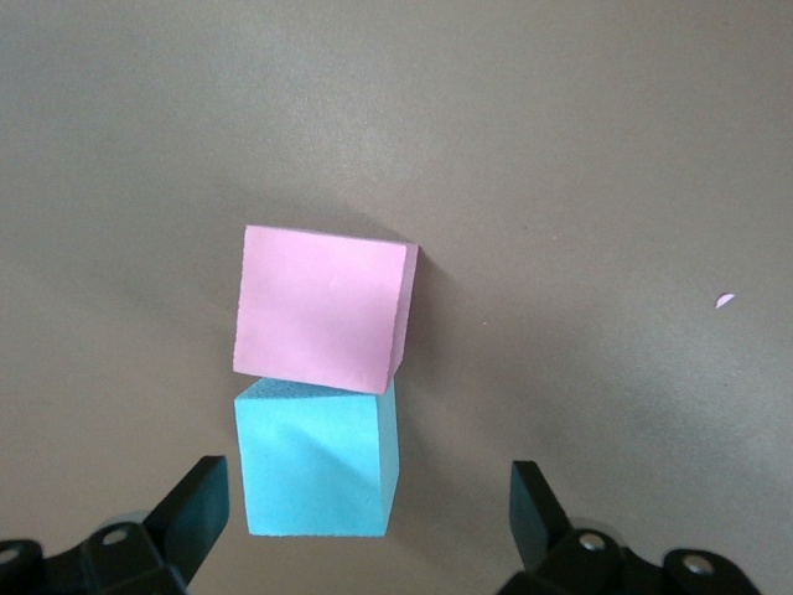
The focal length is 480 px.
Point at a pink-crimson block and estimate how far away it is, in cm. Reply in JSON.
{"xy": [324, 298], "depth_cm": 18.6}
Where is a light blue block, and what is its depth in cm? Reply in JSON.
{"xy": [317, 445], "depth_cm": 19.5}
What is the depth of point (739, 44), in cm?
21.2
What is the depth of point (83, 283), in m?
0.26
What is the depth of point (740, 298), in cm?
22.6
